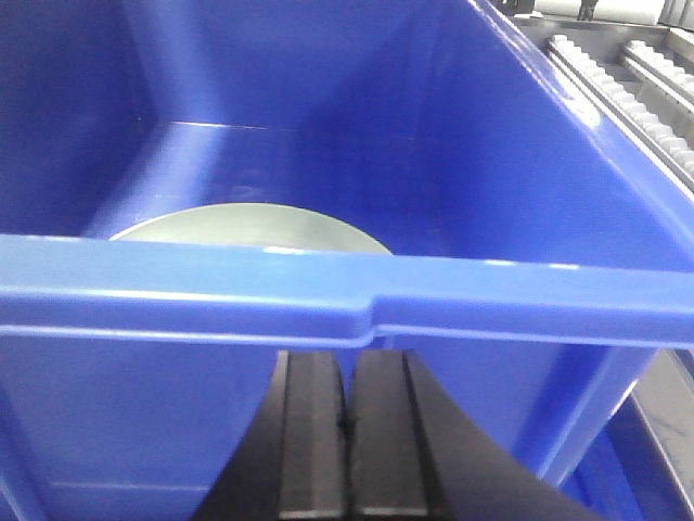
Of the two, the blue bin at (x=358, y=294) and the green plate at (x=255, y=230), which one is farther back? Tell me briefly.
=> The green plate.
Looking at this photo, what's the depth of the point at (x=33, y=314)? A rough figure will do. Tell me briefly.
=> The point at (x=33, y=314) sits about 0.13 metres away.
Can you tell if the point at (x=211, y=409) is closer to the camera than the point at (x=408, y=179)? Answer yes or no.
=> yes
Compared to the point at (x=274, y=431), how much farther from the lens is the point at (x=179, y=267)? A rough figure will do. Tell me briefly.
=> The point at (x=179, y=267) sits 0.05 metres further back.
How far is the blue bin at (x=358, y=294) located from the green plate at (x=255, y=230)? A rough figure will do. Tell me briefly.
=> Best guess: 0.28 metres.
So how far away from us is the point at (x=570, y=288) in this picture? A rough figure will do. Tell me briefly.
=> That's 0.14 metres.
